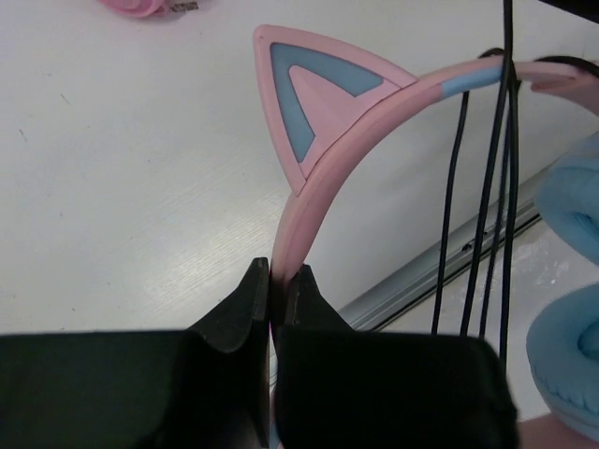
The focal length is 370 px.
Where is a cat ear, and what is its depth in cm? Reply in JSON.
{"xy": [319, 81], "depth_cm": 11.4}
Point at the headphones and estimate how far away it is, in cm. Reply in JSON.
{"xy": [335, 98], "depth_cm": 11.5}
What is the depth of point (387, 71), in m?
0.114
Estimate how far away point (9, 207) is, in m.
0.421
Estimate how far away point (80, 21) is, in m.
0.420
